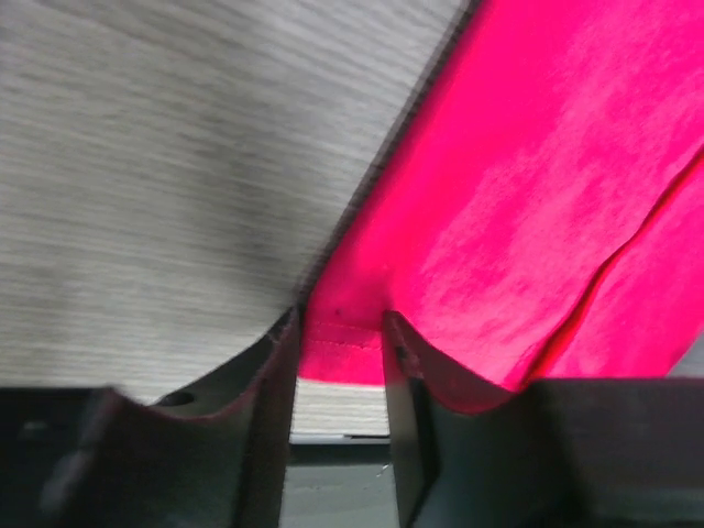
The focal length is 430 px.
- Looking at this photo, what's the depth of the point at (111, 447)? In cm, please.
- Maybe 3.6 centimeters.
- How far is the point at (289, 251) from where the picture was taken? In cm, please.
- Estimated at 13.7 centimeters.
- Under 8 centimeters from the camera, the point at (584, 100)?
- No
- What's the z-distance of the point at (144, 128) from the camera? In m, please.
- Depth: 0.106 meters.
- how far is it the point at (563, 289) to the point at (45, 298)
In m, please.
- Around 0.181 meters, point to point.
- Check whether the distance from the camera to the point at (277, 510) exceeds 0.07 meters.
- Yes
